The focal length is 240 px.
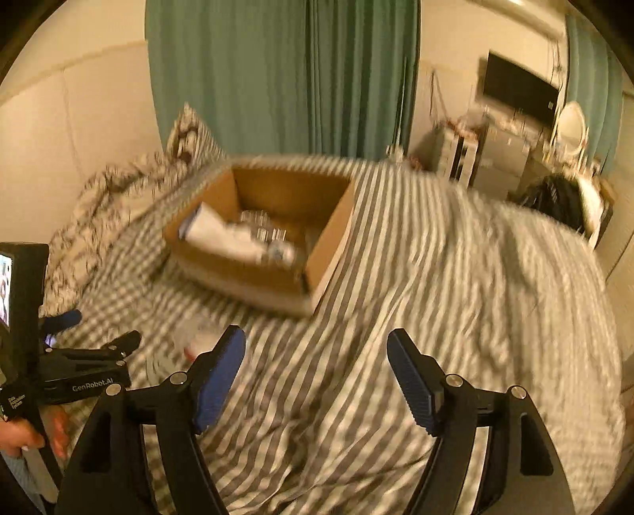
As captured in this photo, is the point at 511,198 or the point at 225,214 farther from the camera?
the point at 511,198

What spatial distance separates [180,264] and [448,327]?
38.4cm

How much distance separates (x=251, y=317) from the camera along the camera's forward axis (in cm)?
32.0

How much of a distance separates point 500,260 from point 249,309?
1.475 ft

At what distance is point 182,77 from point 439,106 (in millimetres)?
1863

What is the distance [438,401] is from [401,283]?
258 mm

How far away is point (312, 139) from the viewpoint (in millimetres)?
2084

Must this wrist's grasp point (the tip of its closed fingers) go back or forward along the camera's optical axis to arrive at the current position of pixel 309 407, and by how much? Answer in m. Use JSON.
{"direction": "forward", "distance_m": 0.093}

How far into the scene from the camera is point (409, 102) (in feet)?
5.296

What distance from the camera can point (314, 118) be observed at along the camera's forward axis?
6.337 feet

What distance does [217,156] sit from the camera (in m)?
0.738

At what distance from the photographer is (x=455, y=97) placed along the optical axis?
139.7 centimetres

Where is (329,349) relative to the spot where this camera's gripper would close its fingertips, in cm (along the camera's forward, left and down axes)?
(12.5, -1.4, 5.4)

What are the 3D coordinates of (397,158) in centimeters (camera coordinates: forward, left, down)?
(145.1, -53.8, -70.9)

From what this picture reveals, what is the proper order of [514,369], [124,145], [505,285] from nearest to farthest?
1. [514,369]
2. [505,285]
3. [124,145]

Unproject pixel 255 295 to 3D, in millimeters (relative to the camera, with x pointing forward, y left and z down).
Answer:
(291, 74, 37)

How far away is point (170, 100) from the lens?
64.5 cm

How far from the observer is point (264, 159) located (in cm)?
66.1

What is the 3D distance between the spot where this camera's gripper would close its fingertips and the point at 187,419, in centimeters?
8.4

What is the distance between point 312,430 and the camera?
7.70 inches

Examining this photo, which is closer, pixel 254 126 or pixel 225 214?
pixel 225 214

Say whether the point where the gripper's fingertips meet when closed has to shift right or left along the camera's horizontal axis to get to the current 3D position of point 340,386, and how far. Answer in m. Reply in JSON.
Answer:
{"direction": "right", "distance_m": 0.022}

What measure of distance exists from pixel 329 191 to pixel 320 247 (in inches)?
5.79

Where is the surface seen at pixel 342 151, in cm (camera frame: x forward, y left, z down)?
(213.2, -24.7, -108.4)

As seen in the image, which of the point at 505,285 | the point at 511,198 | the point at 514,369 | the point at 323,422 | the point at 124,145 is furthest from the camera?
the point at 511,198

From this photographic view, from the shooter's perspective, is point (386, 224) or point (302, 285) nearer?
point (302, 285)

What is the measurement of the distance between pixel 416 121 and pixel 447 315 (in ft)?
6.635
